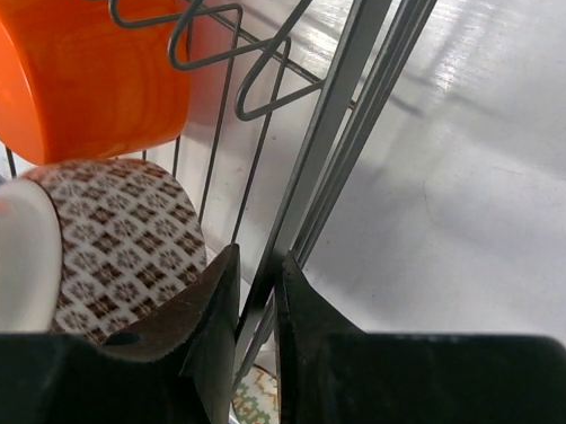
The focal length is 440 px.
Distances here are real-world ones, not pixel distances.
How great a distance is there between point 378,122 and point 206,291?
13.2 centimetres

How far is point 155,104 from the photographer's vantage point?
22.5 centimetres

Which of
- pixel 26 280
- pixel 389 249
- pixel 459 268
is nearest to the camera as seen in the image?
pixel 26 280

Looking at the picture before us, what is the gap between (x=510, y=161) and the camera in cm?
17.3

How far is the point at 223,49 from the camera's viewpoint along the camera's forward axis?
23.9cm

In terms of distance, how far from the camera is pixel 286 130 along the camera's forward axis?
0.782 feet

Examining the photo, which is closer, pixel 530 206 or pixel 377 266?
pixel 530 206

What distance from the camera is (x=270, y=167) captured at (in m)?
0.259

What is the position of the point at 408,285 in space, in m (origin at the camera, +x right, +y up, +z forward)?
(0.066, -0.039, 0.234)

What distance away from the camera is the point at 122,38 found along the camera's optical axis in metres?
0.198

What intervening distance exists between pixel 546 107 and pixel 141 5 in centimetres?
17.5

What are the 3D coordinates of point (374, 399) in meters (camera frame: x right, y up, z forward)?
(0.006, -0.013, 0.031)

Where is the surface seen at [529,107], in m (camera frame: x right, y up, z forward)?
(0.089, 0.038, 0.160)

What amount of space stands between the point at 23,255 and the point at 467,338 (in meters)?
0.147

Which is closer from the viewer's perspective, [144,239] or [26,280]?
[26,280]

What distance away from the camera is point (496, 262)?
0.644ft

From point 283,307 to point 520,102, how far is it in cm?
12.5

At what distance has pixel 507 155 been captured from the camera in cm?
17.3

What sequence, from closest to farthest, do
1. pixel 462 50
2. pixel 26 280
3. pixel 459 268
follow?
pixel 26 280, pixel 462 50, pixel 459 268

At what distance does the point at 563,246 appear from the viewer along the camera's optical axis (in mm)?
175

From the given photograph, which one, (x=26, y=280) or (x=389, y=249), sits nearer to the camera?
(x=26, y=280)

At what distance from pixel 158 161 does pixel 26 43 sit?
165 millimetres

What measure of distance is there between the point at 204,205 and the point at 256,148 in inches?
3.21
